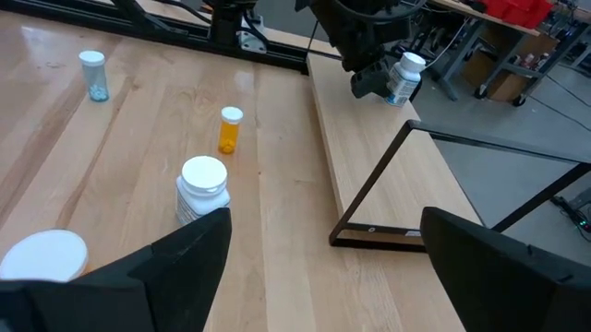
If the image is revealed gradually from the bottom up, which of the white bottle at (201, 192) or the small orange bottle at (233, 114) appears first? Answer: the white bottle
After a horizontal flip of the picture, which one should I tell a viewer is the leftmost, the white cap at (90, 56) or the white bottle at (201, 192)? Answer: the white bottle
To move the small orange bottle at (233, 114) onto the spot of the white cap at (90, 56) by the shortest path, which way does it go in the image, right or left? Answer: left
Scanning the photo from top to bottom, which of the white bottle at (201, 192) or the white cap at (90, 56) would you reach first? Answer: the white cap
